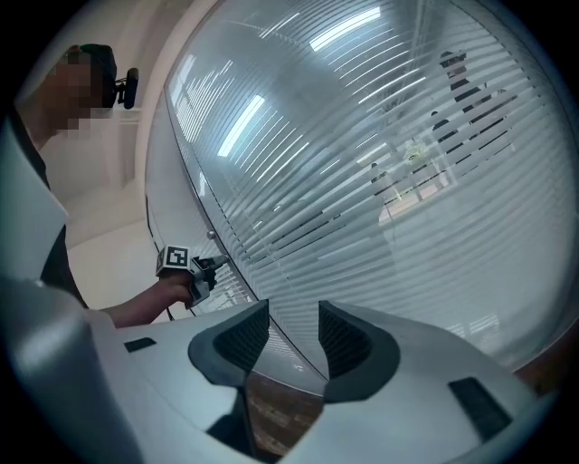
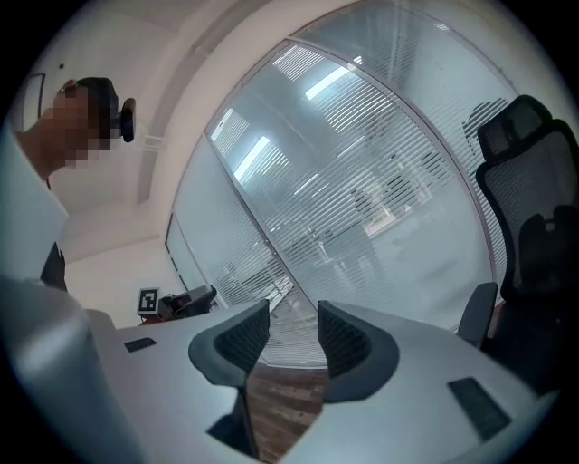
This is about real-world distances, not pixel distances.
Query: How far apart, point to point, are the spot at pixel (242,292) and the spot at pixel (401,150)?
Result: 132.4 centimeters.
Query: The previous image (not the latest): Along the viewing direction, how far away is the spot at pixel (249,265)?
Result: 38.4 centimeters.
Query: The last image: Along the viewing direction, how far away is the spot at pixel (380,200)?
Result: 51.8 centimeters.
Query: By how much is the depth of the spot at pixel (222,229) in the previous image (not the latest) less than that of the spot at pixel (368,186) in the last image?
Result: 12.8 centimeters.
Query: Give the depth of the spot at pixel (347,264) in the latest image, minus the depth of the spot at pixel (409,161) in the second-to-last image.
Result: 47.7 centimeters.
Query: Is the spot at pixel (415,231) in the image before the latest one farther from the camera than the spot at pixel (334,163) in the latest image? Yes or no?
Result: No.
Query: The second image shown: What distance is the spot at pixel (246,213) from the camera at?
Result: 83.0 centimeters.
